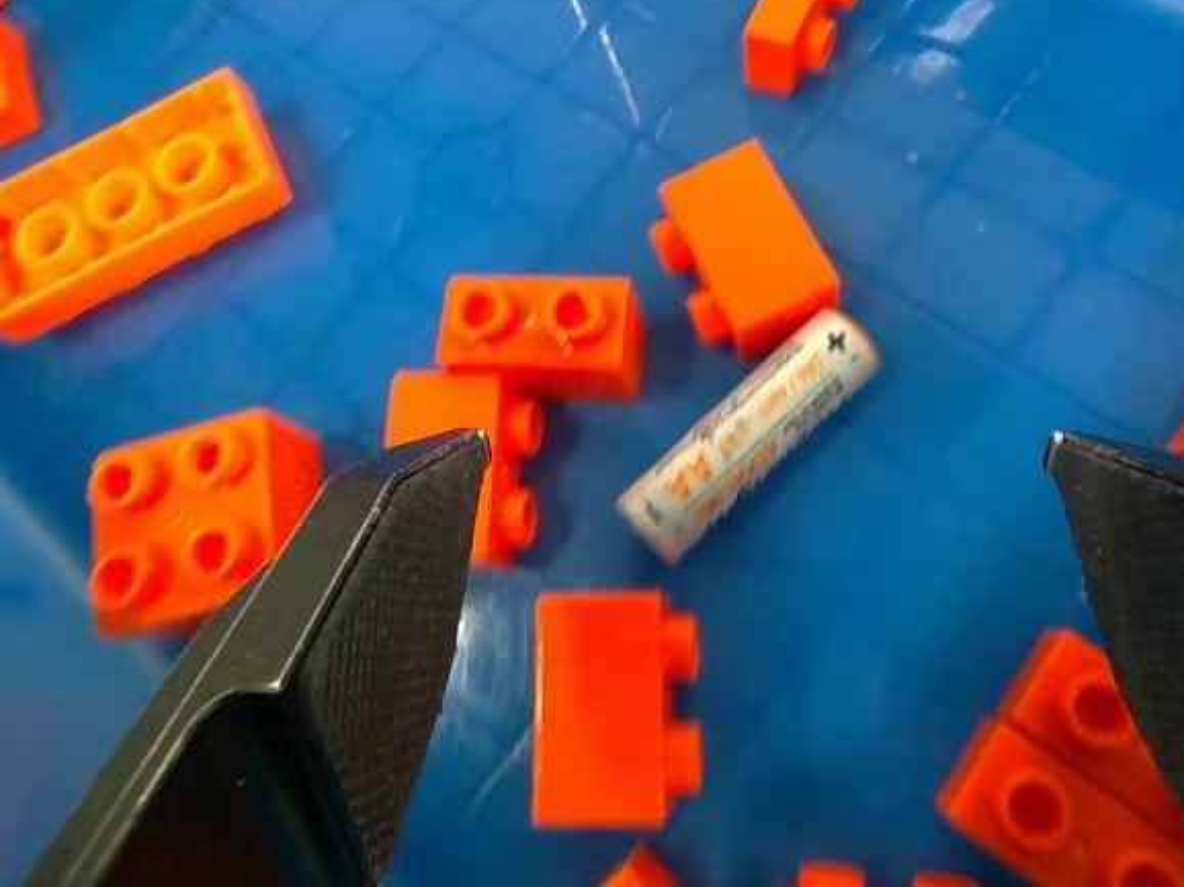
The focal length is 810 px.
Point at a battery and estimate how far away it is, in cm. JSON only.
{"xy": [826, 359], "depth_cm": 13.2}
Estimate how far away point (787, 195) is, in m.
0.14
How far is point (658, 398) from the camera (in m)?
0.14
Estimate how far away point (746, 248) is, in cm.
14.0
